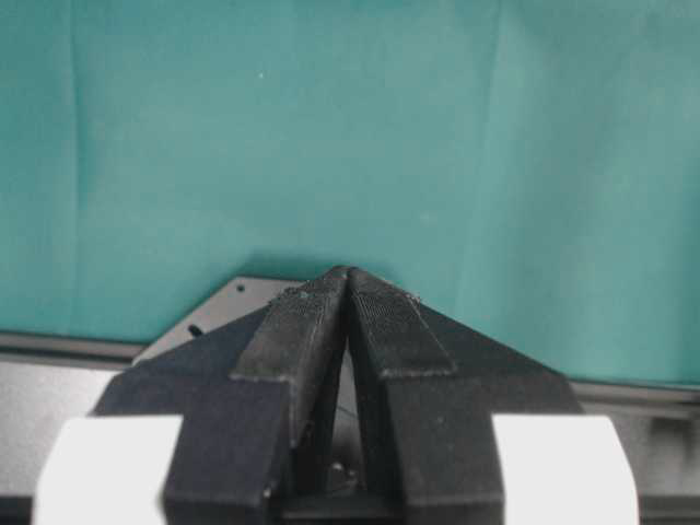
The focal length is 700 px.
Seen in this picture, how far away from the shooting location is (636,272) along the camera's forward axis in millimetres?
436

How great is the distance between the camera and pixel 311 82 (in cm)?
39.7

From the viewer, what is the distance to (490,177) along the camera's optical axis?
416mm

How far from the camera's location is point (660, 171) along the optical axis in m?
0.420

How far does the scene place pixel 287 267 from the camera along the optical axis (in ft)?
1.392

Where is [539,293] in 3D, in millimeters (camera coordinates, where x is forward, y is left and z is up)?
(436, -127, -22)

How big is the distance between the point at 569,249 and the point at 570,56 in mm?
116

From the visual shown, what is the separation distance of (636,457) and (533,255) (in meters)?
0.160

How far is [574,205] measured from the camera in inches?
16.66

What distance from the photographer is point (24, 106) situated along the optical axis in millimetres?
394

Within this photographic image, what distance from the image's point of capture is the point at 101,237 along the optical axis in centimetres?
41.4

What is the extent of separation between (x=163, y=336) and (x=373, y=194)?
0.494 ft

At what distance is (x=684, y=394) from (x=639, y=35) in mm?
230

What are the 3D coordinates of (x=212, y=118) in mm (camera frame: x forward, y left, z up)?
(400, 72, 80)

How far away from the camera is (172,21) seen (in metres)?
0.386

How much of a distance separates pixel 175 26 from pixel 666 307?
345 millimetres

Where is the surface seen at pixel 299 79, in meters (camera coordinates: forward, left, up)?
(0.396, 0.022, 0.102)

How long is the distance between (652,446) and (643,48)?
25.7cm
